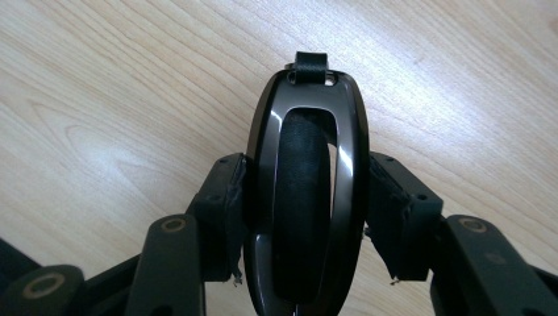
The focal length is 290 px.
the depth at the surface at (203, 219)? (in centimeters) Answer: 7.2 centimeters.
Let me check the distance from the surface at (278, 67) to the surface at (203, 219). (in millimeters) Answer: 133 millimeters.
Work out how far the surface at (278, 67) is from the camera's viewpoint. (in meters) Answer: 0.182 meters.
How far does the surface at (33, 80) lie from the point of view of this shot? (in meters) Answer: 0.193 meters.
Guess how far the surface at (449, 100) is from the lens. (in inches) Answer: 7.0 inches.
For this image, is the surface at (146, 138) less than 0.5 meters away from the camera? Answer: Yep.
